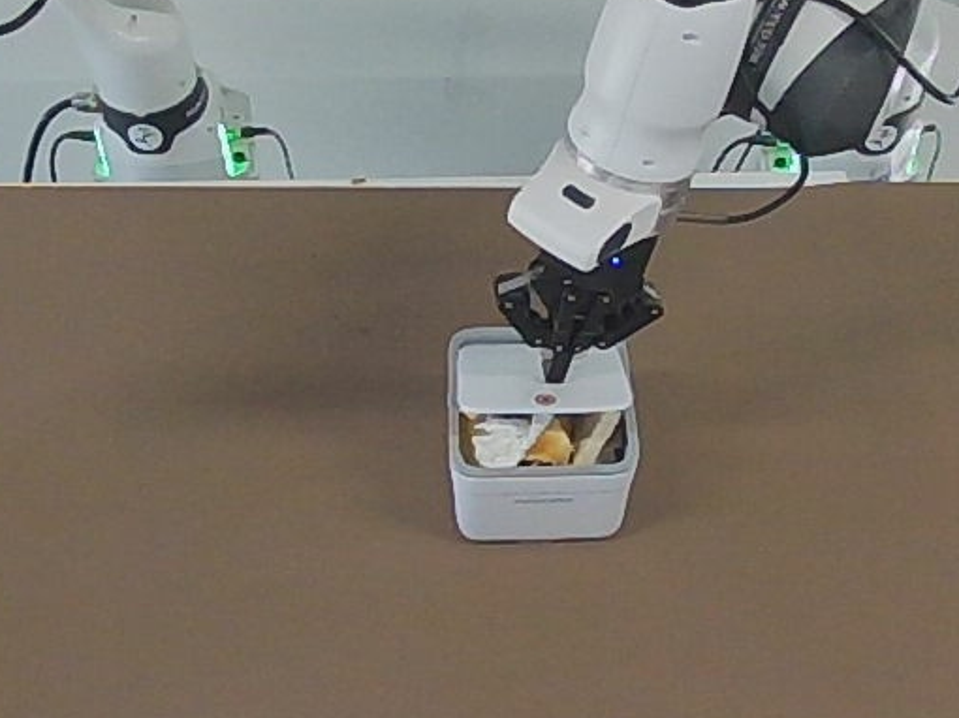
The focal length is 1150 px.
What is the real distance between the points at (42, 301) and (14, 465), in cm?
19.4
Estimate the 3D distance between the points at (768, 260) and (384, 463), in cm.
45.6
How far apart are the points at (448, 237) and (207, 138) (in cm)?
34.1
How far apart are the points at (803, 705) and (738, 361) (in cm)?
34.5
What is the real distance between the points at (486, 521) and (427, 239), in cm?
37.1
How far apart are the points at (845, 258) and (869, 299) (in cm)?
5.9
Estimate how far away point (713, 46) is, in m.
0.64
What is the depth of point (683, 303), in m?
1.16
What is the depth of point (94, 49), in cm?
120.0
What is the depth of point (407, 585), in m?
0.96
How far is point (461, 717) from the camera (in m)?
0.90
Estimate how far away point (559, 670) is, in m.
0.93
